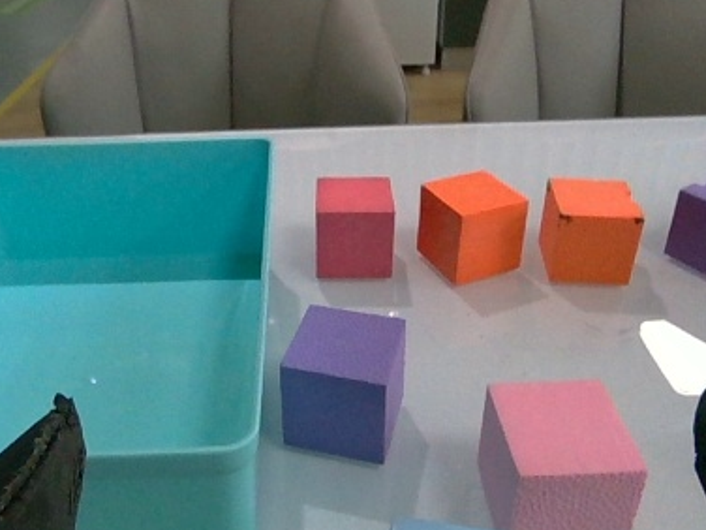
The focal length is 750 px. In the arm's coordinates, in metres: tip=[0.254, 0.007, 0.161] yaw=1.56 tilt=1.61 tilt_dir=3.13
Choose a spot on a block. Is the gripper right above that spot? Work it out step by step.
Block: at (560, 461)
Spot straight below the gripper: below the picture
Offset right in the picture ≈ 0.114 m
Offset up in the picture ≈ 0.173 m
Picture right, in the arm's axes = (cos(yaw), sin(yaw)) = (cos(1.56), sin(1.56)) = (0.011, 1.000)
Picture up, in the arm's axes = (-sin(yaw), cos(yaw)) = (-1.000, 0.011)
Move = offset right · picture right + offset up · picture up = 0.114 · (0.011, 1.000) + 0.173 · (-1.000, 0.011) = (-0.172, 0.116) m
Goal = tip + move = (0.254, 0.007) + (-0.172, 0.116) = (0.082, 0.123) m
Length of the move = √((-0.172)² + 0.116²) = 0.207 m
Lined up (within 0.02 m)? 0.207 ≥ 0.02, so no
